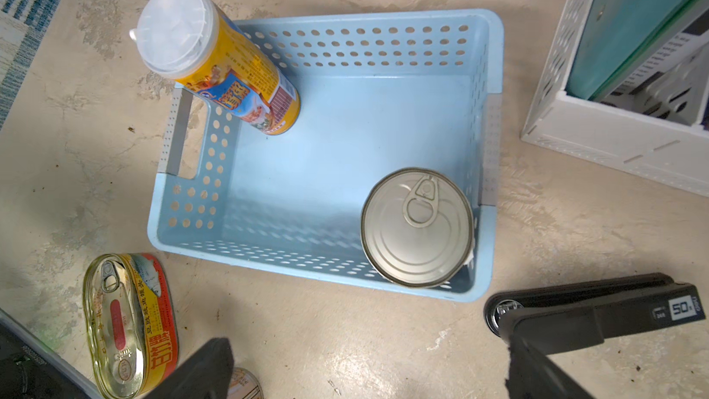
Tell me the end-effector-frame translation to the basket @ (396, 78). right: 30 mm, up: 48 mm and forward: 287 mm
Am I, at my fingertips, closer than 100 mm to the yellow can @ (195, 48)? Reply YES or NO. NO
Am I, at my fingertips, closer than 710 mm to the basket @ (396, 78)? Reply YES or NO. YES
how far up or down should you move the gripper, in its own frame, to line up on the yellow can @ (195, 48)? up: 81 mm
